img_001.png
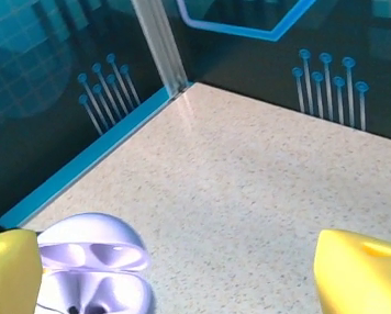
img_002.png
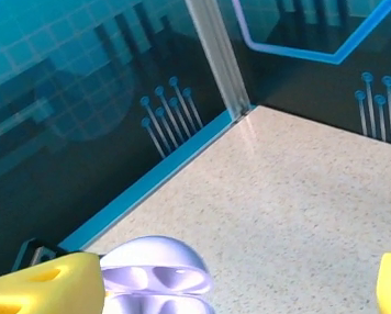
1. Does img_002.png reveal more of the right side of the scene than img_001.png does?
No
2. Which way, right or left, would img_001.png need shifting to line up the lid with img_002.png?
Right
